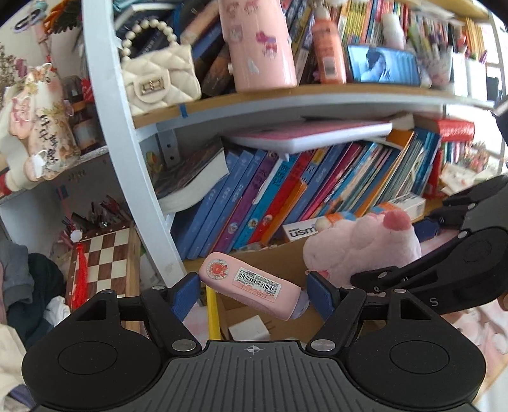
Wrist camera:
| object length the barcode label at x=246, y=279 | 3 cm |
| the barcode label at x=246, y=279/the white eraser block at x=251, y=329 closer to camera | The barcode label |
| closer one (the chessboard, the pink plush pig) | The pink plush pig |
